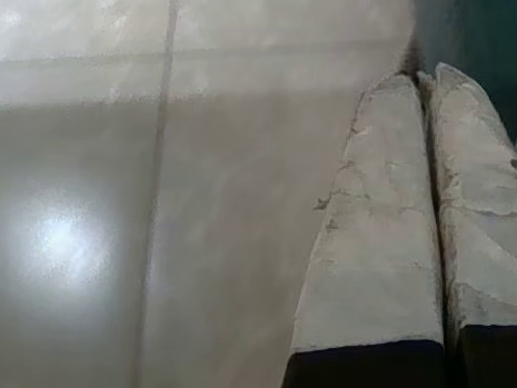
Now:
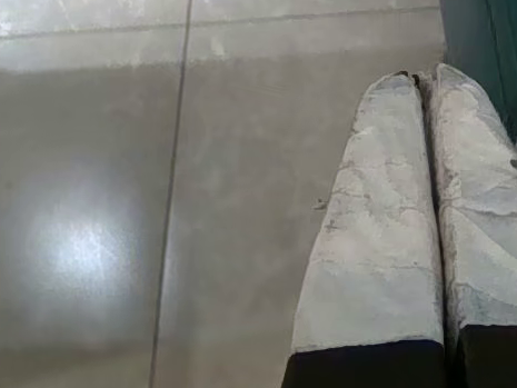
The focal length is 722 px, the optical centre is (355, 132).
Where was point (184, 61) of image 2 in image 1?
[163, 98]
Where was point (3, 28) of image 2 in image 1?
out of view
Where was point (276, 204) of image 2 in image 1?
[263, 260]
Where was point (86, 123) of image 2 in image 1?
[57, 167]
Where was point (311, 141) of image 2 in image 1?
[302, 189]
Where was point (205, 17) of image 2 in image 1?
[187, 47]
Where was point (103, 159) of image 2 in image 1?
[76, 208]
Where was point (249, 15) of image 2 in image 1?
[234, 45]
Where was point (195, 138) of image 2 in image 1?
[176, 185]
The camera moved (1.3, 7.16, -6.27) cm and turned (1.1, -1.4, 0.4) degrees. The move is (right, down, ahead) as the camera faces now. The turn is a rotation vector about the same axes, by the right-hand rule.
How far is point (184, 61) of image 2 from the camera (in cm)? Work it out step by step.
Match in image 1: (163, 98)
Lens distortion: small
With the camera's turn undone = (163, 98) rotated by (-1.1, 1.4, -0.4) degrees = (182, 113)
Shift in y = 113 - 61 = 52 px
Pixels from centre = 113 - 132 = -19 px
Depth = (focal length * move down - pixels from centre * move ahead) / shift = (722 * 7.16 - (-19) * (-6.27)) / 52 = (5169.52 - 119.13) / 52 = 5050.39 / 52 = 97.1 cm
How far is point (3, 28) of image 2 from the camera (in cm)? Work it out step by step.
Match in image 1: out of view, so can't triangulate
Depth ≈ 103.5 cm
